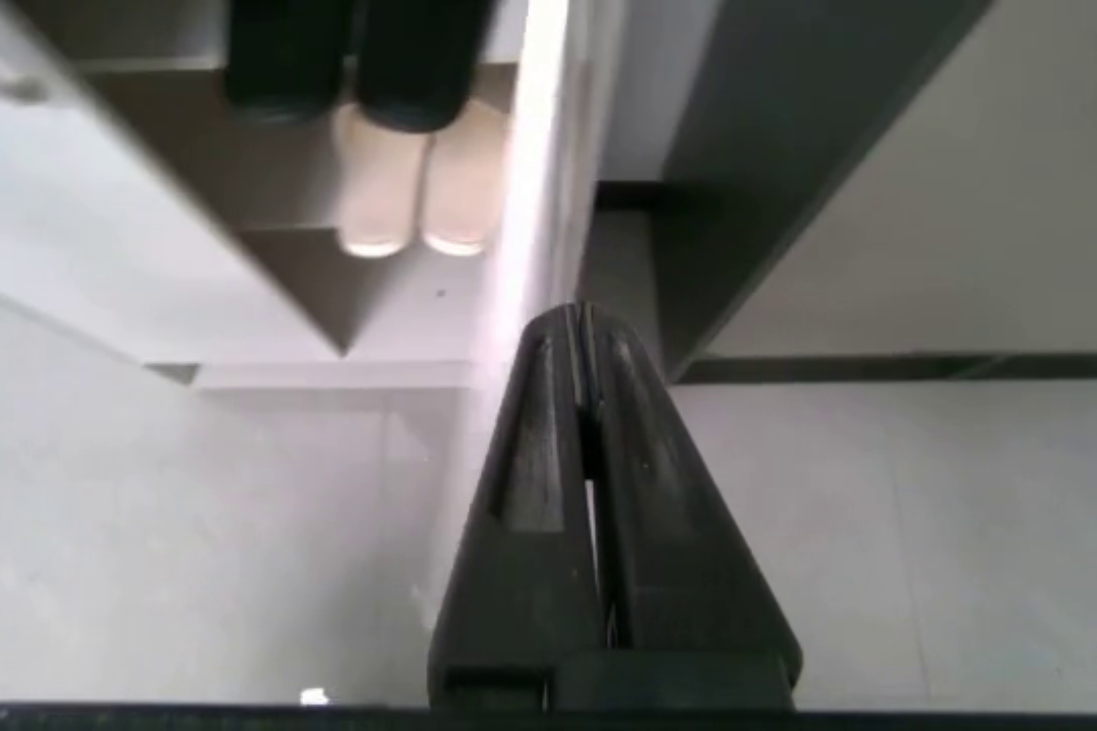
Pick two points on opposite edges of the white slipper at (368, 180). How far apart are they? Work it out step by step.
Actual size ≈ 8.1 cm
Edge pixels: (340, 180), (419, 180)
Size in the image = 419 - 340 = 79 px
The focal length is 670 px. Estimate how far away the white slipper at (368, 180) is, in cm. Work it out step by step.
Depth = focal length * actual size / size in the image = 670 * 8.1 / 79 = 68.7 cm
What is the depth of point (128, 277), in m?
0.652
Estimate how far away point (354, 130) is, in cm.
64.8
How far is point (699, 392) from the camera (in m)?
1.069
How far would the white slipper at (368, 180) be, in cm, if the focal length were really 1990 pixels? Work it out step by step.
Depth = focal length * actual size / size in the image = 1990 * 8.1 / 79 = 204.0 cm
